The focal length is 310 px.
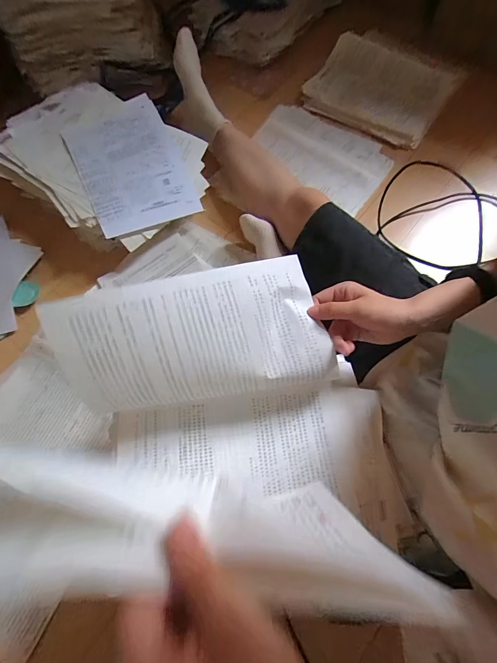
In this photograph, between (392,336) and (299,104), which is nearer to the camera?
(392,336)

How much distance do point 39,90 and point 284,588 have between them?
3.498 ft

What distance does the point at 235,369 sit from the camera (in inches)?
12.67

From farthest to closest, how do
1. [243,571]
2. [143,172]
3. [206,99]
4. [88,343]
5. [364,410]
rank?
[206,99], [143,172], [364,410], [88,343], [243,571]

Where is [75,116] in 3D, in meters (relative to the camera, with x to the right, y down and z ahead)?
(-0.364, -0.452, 0.655)

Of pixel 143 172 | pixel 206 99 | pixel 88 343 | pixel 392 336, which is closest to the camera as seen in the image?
pixel 88 343

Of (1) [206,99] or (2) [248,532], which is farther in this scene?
(1) [206,99]

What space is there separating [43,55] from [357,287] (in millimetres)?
905

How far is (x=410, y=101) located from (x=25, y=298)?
3.104ft

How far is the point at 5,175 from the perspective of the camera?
2.066 ft

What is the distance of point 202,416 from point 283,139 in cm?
63.8

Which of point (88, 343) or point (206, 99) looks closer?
point (88, 343)

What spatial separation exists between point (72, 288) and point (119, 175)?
0.24 metres

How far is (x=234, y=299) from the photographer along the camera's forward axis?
0.32m

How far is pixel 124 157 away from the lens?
610 millimetres

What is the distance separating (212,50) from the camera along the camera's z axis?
2.619ft

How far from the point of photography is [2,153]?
2.038 feet

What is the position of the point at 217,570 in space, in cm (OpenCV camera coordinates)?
(-1.5, 11.7, 15.3)

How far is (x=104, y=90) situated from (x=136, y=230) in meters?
0.36

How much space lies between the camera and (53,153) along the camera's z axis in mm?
623

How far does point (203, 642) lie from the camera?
5.48 inches

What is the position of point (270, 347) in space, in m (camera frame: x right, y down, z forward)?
(0.024, 0.017, 0.334)

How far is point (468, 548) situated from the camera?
248 mm
